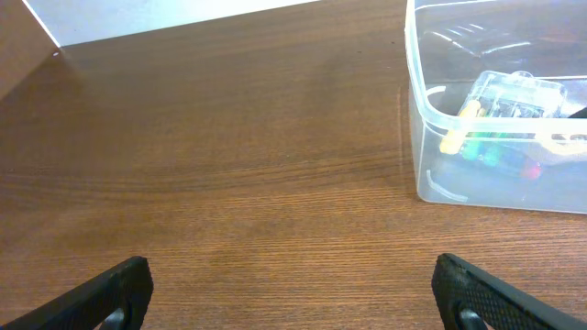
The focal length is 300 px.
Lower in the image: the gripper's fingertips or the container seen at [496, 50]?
the gripper's fingertips

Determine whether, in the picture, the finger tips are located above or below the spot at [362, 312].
above

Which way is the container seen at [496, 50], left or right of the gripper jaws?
right

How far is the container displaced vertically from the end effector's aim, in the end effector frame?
0.043 m up

